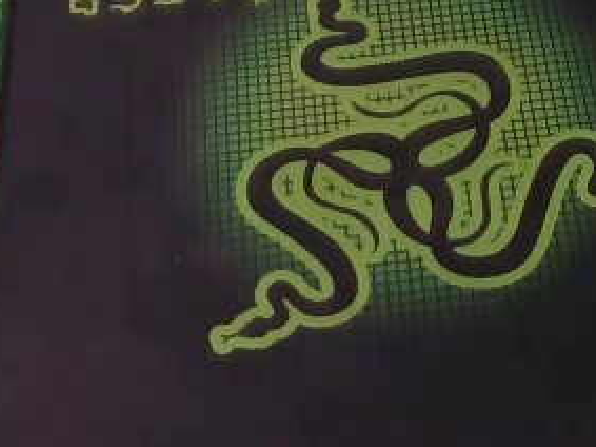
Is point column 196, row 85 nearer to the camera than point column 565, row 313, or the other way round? point column 565, row 313
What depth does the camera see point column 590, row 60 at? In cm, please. 40.7
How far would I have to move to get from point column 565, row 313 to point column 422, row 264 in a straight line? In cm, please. 4.5
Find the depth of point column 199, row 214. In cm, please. 39.4
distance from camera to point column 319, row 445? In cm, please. 35.2
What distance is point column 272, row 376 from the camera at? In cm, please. 36.4
